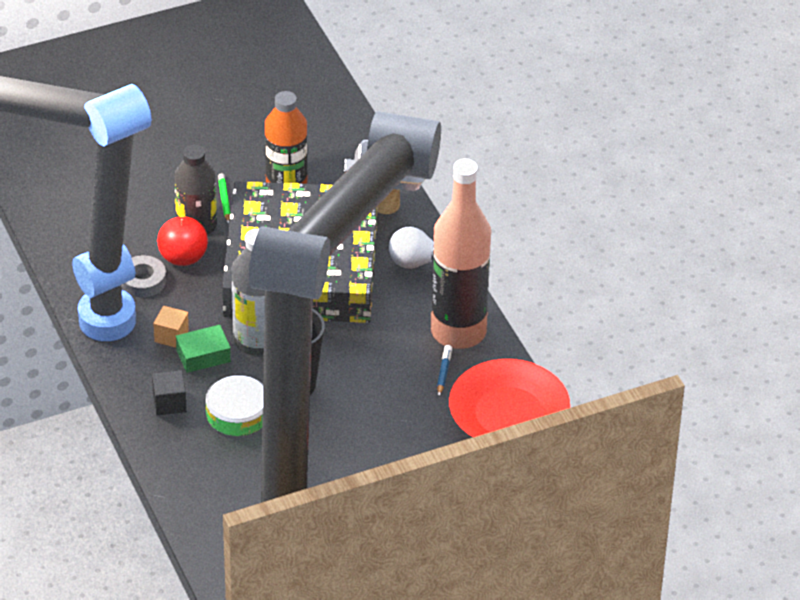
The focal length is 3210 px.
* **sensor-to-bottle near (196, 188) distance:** 4.46 m
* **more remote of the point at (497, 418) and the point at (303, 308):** the point at (497, 418)
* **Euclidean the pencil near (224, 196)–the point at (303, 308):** 0.93 m
